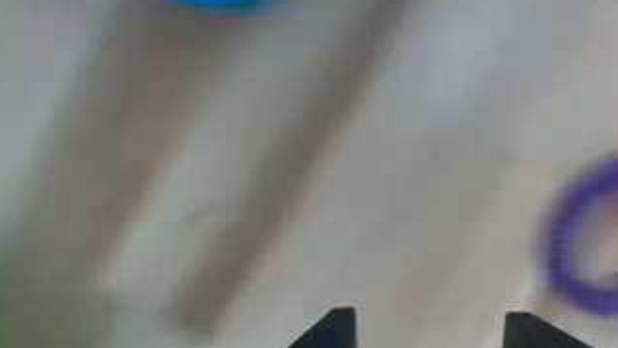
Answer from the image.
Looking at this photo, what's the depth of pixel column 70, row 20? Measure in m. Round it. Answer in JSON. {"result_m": 0.22}
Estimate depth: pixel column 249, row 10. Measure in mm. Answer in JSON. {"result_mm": 221}
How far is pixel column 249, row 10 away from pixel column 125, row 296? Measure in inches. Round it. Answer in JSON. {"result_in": 4}
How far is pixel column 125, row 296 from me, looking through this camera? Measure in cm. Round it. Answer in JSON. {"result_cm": 22}
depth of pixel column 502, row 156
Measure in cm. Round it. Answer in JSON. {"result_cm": 21}
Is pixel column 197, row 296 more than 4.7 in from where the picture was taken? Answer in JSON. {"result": true}
